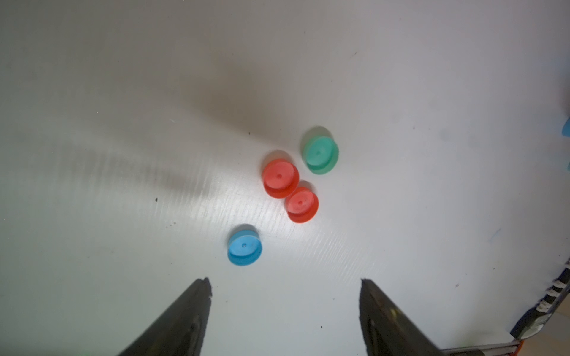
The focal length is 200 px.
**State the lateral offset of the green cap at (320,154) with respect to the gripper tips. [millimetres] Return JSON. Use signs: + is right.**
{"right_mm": 27}

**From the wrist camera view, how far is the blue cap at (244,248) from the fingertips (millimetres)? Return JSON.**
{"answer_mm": 68}

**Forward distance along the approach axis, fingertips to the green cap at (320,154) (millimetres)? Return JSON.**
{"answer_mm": 77}

